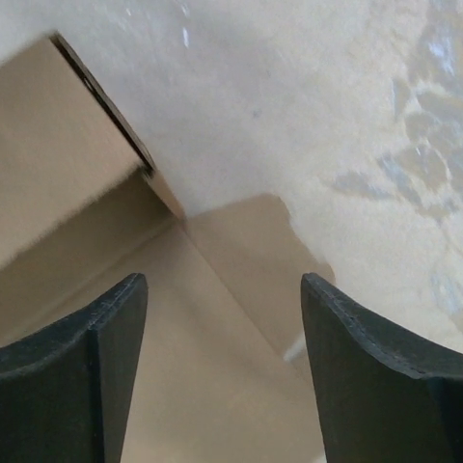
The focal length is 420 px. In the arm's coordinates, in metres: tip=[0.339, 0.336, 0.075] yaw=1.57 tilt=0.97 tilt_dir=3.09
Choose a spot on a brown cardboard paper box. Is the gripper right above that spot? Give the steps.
Brown cardboard paper box: at (11, 207)
Spot straight below the gripper: (216, 277)
Gap right in the picture ≈ -0.059 m
Gap up in the picture ≈ 0.021 m
Picture right, in the arm's axes = (cos(yaw), sin(yaw)) = (cos(1.57), sin(1.57)) = (0.001, 1.000)
Picture up, in the arm's axes = (-sin(yaw), cos(yaw)) = (-1.000, 0.001)
Move = gap right × picture right + gap up × picture up = -0.059 × (0.001, 1.000) + 0.021 × (-1.000, 0.001) = (-0.021, -0.059) m
New position = tip + move = (0.339, 0.336) + (-0.021, -0.059) = (0.318, 0.277) m
Length of the move = √((-0.021)² + (-0.059)²) = 0.063 m
Lined up (within 0.02 m)? 0.063 ≥ 0.02, so no
